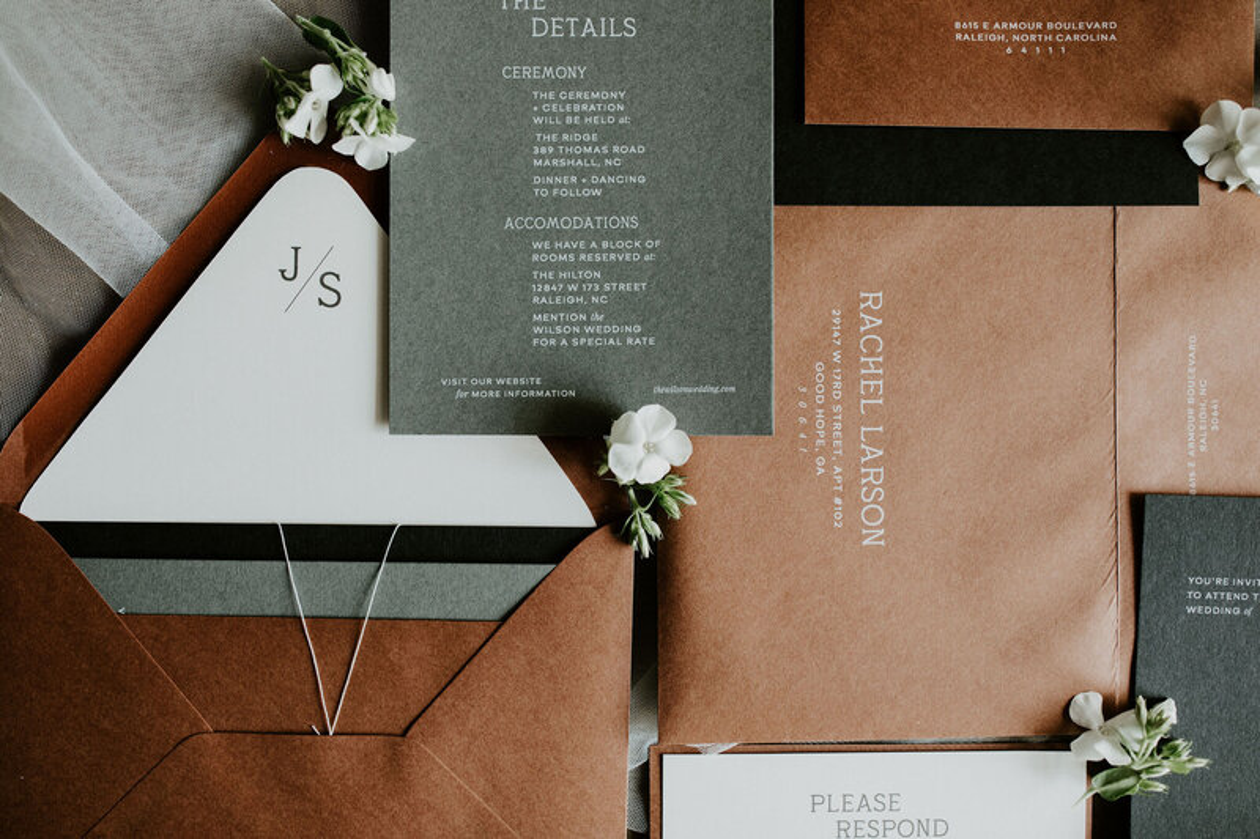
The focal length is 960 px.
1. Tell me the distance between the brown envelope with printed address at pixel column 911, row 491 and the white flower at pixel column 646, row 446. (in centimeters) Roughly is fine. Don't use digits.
Eight centimetres.
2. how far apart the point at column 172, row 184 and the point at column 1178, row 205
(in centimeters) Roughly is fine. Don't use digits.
Thirty centimetres.
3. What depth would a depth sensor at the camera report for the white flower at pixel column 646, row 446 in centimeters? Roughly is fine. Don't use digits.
Twenty-seven centimetres.
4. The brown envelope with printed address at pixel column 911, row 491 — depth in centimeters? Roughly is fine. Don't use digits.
Twenty-eight centimetres.
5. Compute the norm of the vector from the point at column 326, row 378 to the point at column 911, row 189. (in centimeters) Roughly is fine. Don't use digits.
Eighteen centimetres.
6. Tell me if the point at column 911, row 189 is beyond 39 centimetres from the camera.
No.
